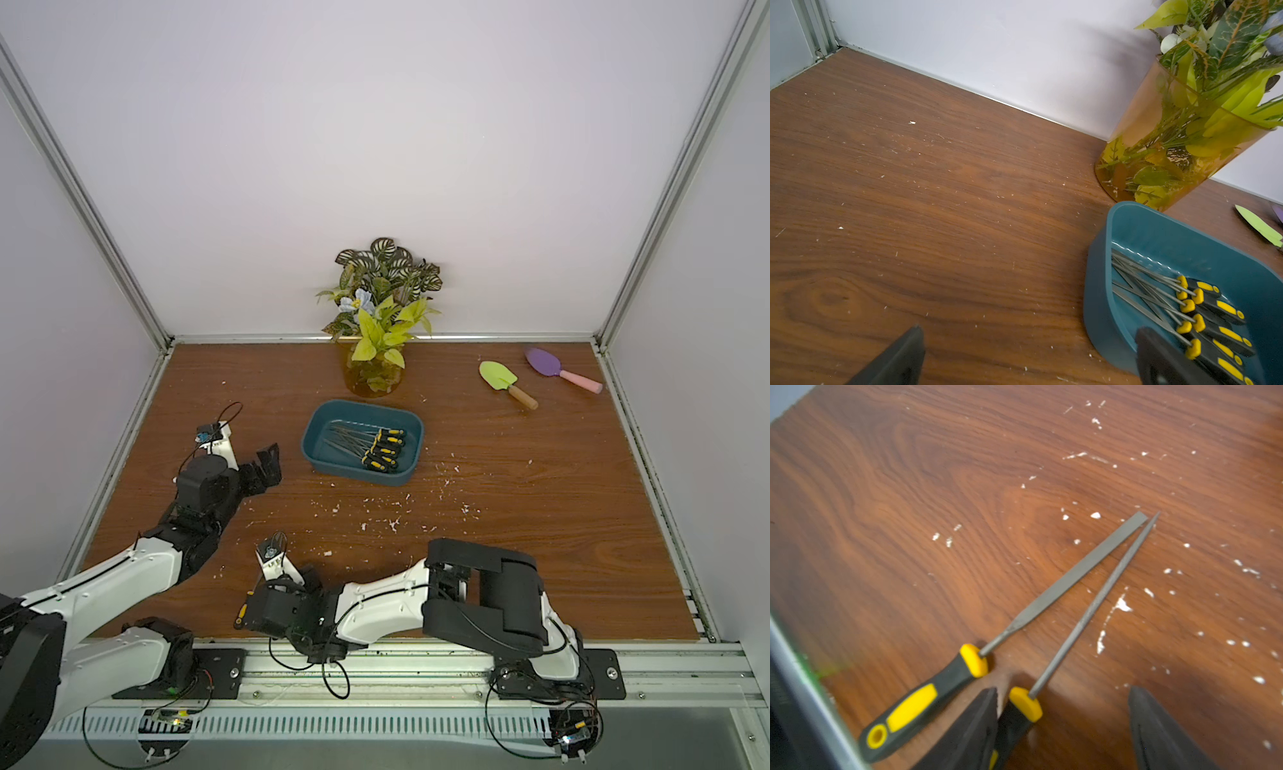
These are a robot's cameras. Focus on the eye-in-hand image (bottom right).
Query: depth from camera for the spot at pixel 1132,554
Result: 116 mm.
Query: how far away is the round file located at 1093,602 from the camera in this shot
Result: 114 mm.
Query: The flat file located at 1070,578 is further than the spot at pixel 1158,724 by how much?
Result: 52 mm.
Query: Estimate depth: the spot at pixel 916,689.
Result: 106 mm.
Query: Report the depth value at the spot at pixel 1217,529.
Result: 110 mm.
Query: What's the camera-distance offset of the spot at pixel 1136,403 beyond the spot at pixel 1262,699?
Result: 75 mm.
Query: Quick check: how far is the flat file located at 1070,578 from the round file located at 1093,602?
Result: 18 mm.
